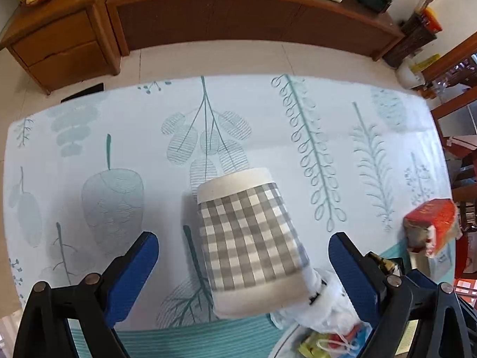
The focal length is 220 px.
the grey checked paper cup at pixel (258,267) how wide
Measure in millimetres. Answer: roughly 57 millimetres
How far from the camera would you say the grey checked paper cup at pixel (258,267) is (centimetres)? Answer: roughly 11.1 centimetres
